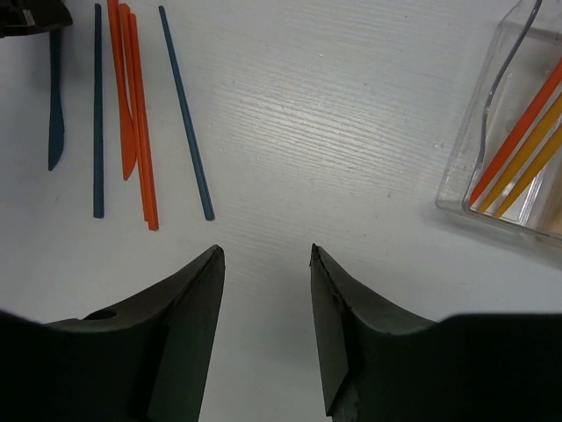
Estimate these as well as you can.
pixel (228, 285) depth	30.1 centimeters
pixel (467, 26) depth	26.8 centimeters
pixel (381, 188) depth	28.2 centimeters
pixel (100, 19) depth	29.9 centimeters
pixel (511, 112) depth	26.6 centimeters
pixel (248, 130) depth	29.1 centimeters
